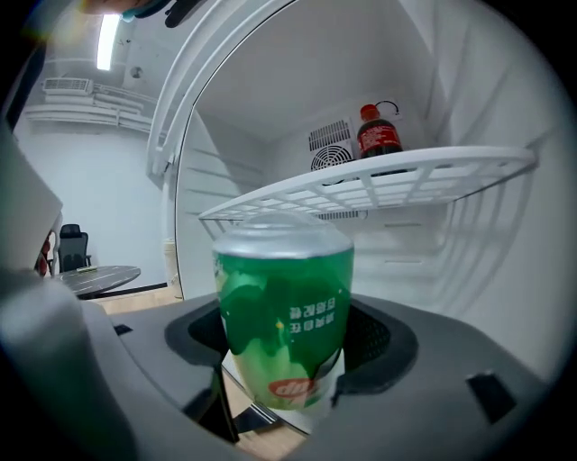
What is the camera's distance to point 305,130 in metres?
0.273

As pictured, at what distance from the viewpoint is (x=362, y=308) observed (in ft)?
0.226

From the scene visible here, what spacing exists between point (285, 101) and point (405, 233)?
32.3cm

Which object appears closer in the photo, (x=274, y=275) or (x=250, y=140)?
(x=274, y=275)

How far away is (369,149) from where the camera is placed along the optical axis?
15.4 centimetres

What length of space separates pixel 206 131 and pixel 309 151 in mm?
218

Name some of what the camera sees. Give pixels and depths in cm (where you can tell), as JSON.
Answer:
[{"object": "cola bottle", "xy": [379, 135], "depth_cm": 14.0}, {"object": "white wire shelf", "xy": [379, 180]}, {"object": "green drink can", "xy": [284, 315], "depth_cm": 5.4}]

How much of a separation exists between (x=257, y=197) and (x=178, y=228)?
0.173 m

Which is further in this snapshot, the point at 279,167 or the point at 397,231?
the point at 279,167

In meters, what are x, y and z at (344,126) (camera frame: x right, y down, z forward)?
(0.107, -0.195, 0.217)

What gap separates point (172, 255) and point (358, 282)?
464 millimetres

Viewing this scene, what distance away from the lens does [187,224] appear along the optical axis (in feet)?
0.652

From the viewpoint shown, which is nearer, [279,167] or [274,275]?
[274,275]

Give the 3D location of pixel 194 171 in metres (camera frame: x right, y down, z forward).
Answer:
(-0.171, -0.101, 0.206)

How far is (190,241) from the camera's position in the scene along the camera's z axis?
7.97 inches

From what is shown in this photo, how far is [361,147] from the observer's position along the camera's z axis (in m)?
0.165

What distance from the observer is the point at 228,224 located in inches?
10.25

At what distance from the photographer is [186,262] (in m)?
0.194
